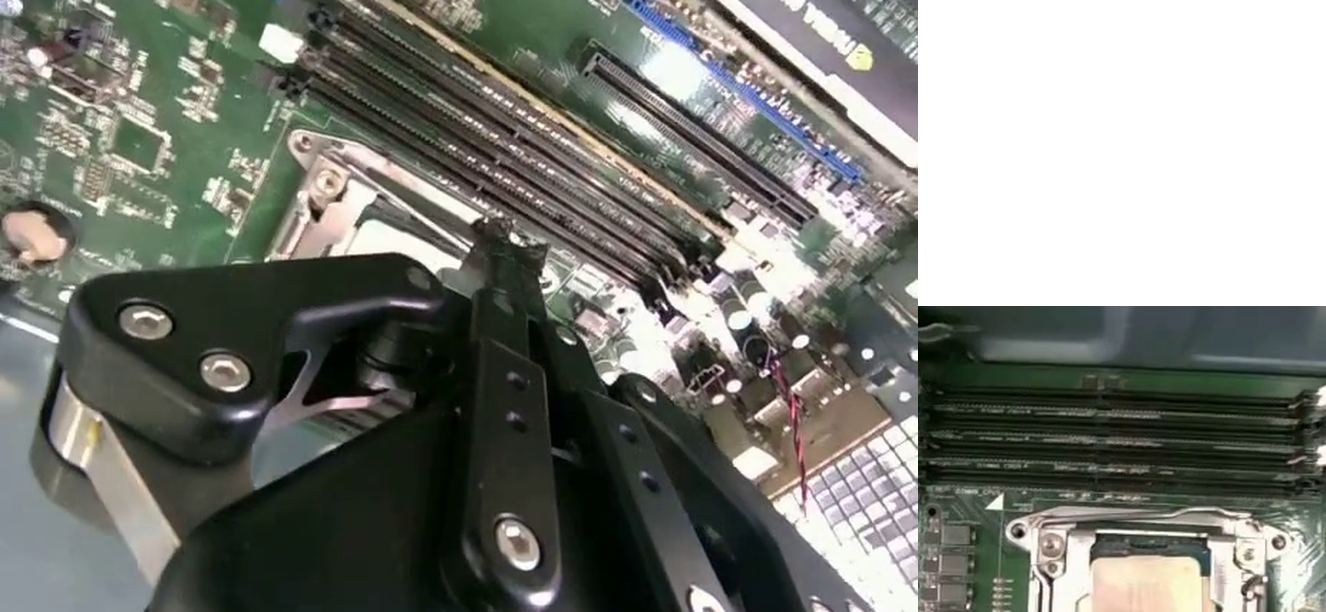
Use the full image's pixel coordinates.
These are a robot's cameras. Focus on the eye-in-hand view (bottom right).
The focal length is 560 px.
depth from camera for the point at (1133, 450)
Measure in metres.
0.206 metres.

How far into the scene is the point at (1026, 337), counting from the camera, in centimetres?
20.5 centimetres.

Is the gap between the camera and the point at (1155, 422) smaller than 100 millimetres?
No.

